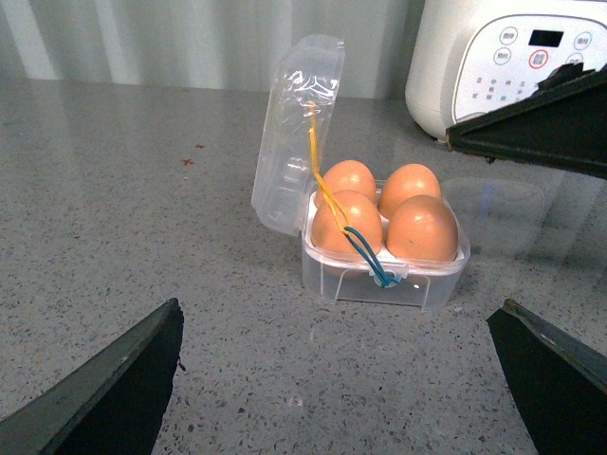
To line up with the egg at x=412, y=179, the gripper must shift right.
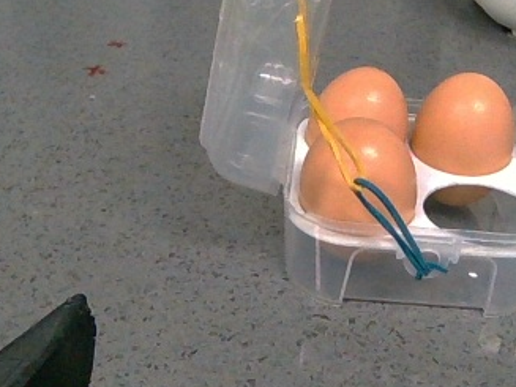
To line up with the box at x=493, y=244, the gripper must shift right.
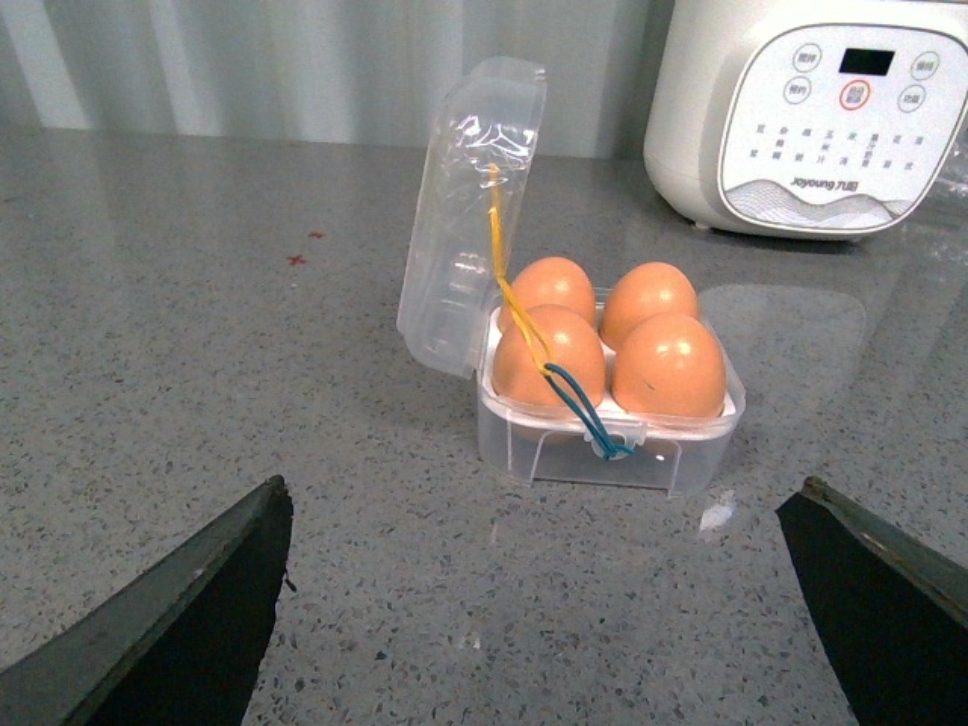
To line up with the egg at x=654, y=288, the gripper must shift right.
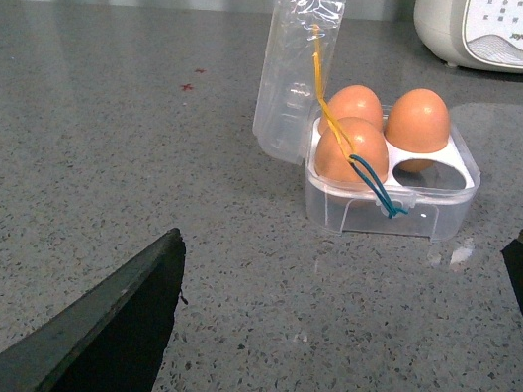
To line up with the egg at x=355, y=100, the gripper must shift right.
